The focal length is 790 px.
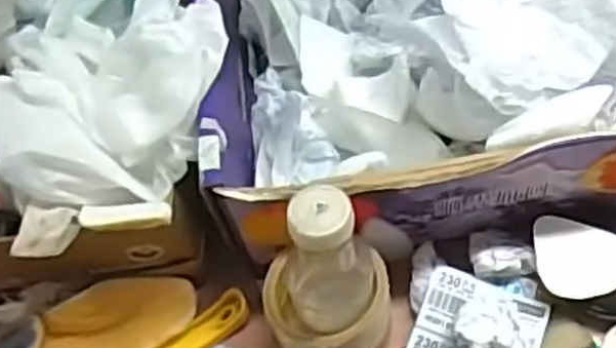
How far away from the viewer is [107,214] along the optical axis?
58.3 cm

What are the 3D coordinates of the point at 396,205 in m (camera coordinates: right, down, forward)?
(0.066, 0.024, 0.591)

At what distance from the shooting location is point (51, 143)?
57.8cm

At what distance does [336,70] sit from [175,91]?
176mm

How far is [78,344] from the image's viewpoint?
0.66m

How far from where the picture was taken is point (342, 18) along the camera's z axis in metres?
0.72

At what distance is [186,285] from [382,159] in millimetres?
191

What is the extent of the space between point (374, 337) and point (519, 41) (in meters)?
0.25

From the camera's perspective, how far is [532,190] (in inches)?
23.91

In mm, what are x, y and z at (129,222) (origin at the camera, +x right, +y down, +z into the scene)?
(-114, 31, 555)

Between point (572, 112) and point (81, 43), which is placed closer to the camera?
point (572, 112)

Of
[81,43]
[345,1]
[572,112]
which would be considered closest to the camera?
[572,112]

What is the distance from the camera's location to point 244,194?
56.1 centimetres

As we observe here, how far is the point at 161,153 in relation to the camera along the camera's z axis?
59.9 centimetres

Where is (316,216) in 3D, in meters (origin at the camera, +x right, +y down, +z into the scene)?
(0.006, 0.025, 0.491)

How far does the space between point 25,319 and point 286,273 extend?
0.21 meters

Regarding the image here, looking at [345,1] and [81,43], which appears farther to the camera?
[345,1]

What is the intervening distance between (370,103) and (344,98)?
0.02 metres

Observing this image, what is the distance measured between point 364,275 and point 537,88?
181 mm

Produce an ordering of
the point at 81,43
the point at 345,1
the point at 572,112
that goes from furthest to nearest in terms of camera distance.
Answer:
the point at 345,1 → the point at 81,43 → the point at 572,112

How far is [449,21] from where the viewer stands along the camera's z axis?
23.64 inches

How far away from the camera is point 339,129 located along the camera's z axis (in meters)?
0.68
